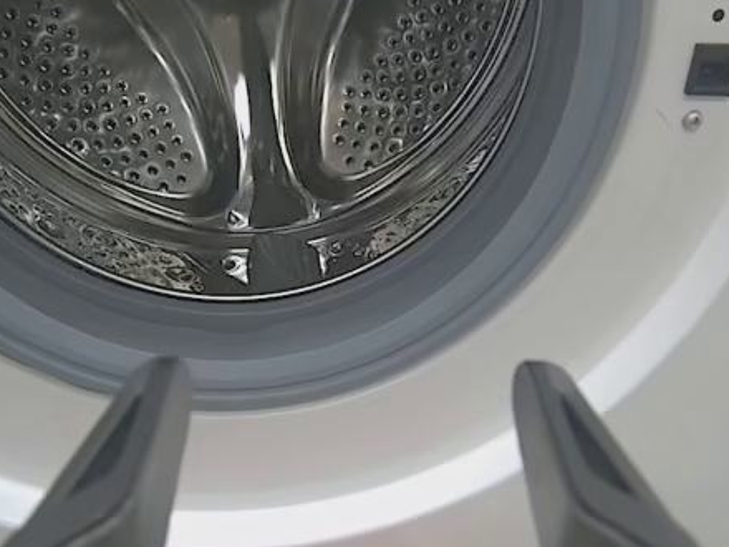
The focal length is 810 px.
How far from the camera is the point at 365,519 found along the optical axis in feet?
1.407

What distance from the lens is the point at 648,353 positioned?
401mm

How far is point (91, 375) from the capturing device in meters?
0.389

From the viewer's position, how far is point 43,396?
0.394 m

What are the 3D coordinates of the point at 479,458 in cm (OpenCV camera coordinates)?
(6.4, 10.2, 44.1)

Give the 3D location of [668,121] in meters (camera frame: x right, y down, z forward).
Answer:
(0.134, -0.066, 0.360)

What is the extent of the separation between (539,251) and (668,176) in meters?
0.066

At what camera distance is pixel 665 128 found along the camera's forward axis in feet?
1.186

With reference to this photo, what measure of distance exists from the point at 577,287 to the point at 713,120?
0.097m

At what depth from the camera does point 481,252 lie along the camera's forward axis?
1.275 feet

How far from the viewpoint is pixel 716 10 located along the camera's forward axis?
1.098 ft

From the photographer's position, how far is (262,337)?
0.407 m

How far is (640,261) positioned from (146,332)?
241 mm

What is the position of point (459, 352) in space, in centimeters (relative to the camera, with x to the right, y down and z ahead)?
(4.8, 4.1, 40.7)

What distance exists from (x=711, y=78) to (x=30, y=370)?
0.337 metres

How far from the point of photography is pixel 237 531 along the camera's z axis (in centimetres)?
42.7
